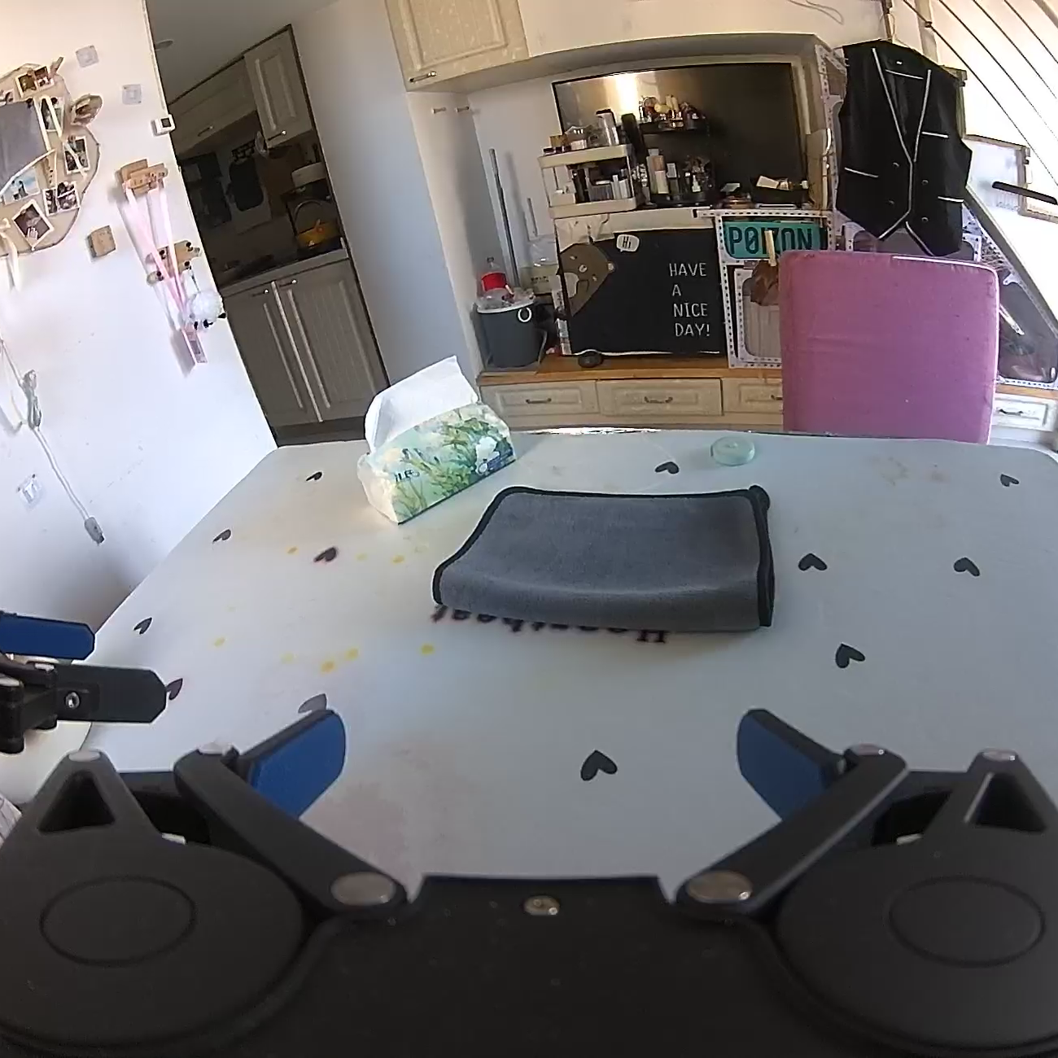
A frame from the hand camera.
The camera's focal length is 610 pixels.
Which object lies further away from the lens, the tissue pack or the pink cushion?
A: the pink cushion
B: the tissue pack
A
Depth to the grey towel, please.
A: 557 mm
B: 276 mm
A
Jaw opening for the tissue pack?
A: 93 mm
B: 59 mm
A
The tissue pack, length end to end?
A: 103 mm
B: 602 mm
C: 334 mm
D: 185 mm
D
